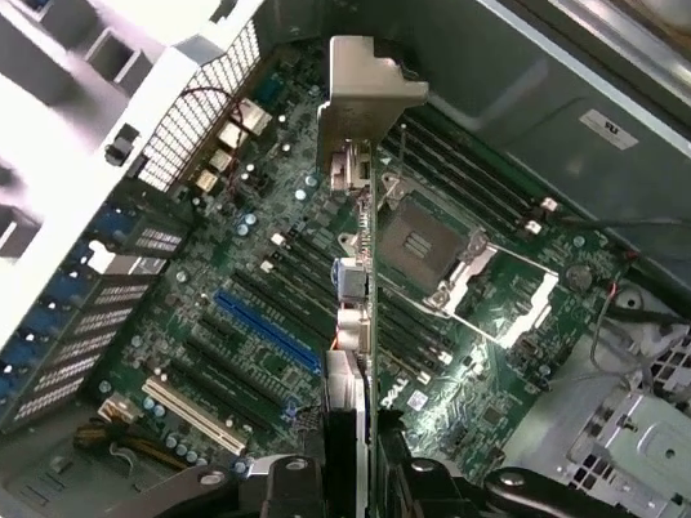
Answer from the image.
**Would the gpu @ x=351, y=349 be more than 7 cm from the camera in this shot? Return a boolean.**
true

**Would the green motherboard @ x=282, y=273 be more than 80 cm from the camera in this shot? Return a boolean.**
false

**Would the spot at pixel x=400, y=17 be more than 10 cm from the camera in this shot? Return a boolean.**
true

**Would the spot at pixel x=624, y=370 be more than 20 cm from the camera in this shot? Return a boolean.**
true

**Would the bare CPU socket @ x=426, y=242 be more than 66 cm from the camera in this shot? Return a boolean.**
false

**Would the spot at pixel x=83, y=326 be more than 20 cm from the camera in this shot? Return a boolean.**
true

